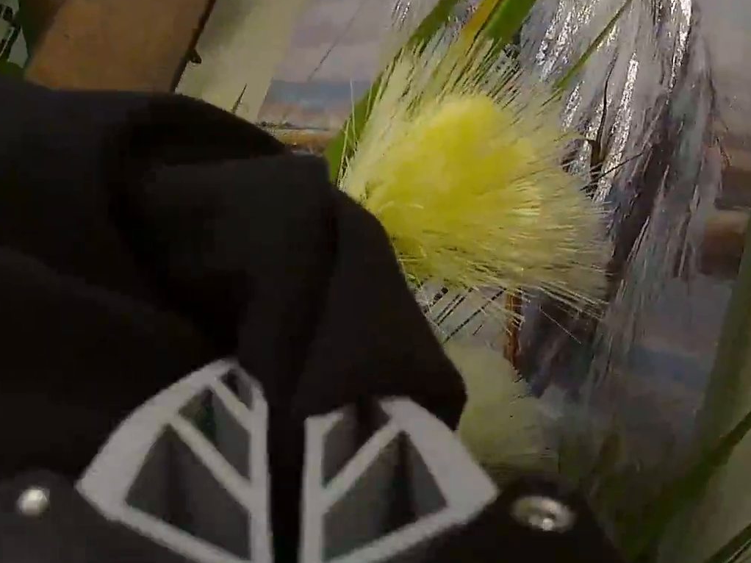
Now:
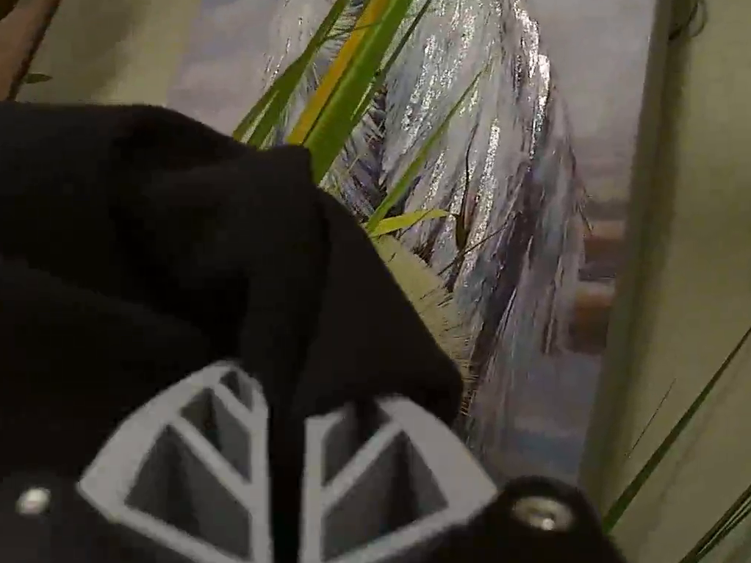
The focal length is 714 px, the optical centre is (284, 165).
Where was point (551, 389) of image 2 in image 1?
[681, 311]
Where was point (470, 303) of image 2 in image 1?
[603, 228]
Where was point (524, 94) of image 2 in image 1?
[664, 29]
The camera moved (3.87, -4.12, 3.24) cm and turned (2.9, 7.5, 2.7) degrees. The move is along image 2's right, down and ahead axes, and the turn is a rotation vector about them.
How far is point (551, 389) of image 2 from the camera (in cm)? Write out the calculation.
Match in image 1: (681, 311)
Lens distortion: too large to triangulate
Estimated depth ≈ 52.1 cm
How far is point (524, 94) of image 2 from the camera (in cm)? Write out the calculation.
Match in image 1: (664, 29)
Lens distortion: too large to triangulate
Estimated depth ≈ 65.5 cm
